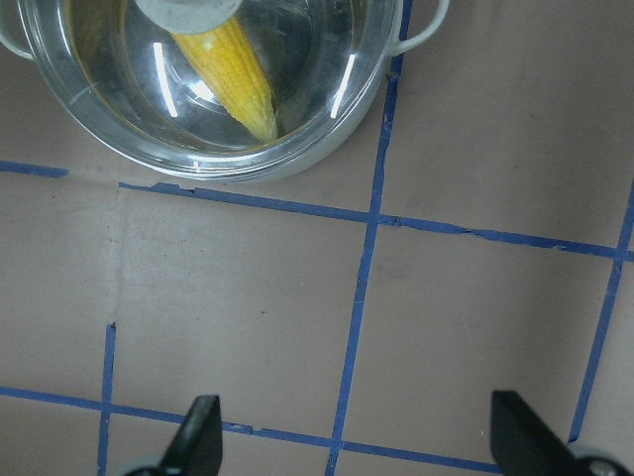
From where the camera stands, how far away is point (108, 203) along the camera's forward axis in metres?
0.445

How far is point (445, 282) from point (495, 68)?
0.199 m

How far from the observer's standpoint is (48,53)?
30.0 cm

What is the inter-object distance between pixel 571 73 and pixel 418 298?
244 millimetres

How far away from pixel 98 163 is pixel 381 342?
32.4 centimetres

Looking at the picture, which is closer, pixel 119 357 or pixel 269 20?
pixel 269 20

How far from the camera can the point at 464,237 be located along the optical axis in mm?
434

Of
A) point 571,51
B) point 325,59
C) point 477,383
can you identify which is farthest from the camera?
point 477,383

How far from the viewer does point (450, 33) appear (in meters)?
0.407

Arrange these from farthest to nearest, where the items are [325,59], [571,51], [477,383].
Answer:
[477,383]
[571,51]
[325,59]

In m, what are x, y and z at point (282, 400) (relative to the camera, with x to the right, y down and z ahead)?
(-0.037, 0.165, 0.468)

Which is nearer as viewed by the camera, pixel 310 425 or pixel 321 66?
pixel 321 66

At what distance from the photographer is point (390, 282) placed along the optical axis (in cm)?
44.4

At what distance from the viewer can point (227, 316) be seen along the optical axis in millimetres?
457

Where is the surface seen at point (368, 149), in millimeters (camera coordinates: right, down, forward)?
(45, -82, 426)

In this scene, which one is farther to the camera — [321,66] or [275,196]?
[275,196]

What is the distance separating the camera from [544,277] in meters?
0.436

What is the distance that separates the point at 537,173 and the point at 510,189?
2.8cm

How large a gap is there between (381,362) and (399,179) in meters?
0.180

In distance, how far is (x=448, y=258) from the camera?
17.23 inches

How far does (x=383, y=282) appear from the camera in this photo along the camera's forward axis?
44.4cm

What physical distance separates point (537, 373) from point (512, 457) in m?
0.372

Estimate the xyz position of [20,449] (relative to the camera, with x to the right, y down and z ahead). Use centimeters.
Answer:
(-32.1, 22.8, 49.1)
